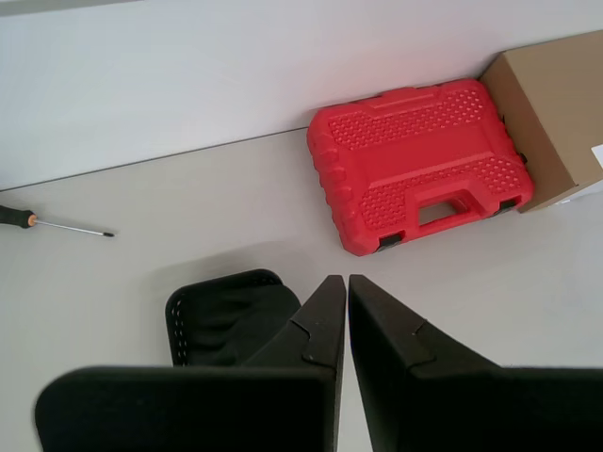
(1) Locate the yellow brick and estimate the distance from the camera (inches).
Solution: I can't spot any yellow brick.
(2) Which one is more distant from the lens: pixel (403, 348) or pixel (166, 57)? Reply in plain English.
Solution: Pixel (166, 57) is farther.
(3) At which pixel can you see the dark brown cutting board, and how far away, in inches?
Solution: I can't find the dark brown cutting board in this picture.
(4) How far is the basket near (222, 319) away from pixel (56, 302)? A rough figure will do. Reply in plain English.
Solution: I get 8in.
